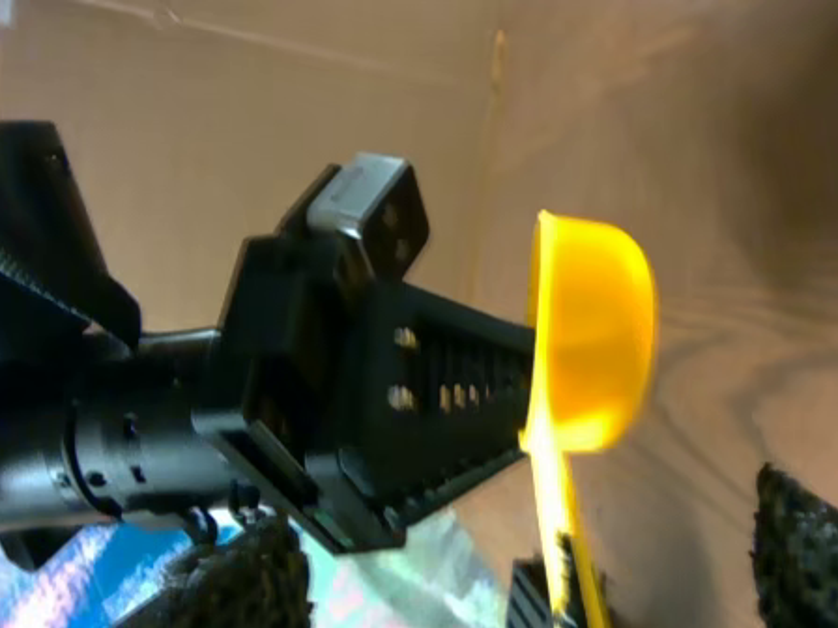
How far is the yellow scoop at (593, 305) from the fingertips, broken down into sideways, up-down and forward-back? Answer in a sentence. You'd move 2.1 cm to the right, 1.6 cm up and 6.5 cm forward.
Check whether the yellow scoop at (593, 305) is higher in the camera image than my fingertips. Yes.
